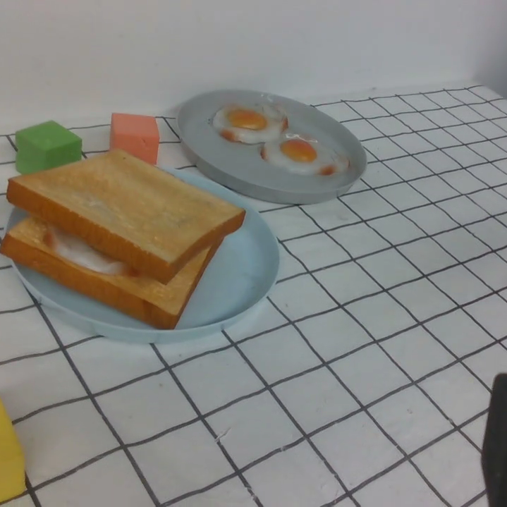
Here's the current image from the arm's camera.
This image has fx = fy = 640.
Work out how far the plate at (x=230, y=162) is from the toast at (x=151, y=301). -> approx. 9.5 inches
